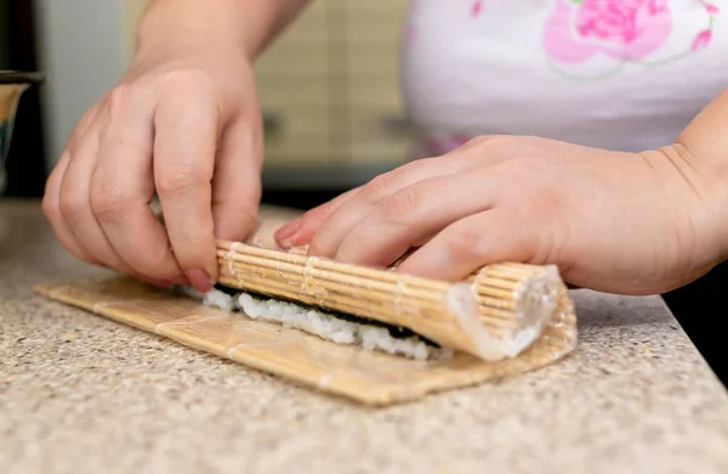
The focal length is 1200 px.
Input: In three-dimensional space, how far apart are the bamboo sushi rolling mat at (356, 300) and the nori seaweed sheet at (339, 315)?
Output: They're about 2.8 cm apart.
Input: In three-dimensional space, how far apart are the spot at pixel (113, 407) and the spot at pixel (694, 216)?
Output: They're about 25.8 cm apart.
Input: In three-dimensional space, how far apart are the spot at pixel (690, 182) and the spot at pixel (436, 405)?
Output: They're about 16.1 cm apart.
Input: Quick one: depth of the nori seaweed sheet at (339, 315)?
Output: The nori seaweed sheet at (339, 315) sits about 53.1 cm away.
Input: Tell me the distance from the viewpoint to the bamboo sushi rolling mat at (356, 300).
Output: It's about 50.5 cm away.
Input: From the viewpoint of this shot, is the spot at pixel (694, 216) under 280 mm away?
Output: No.
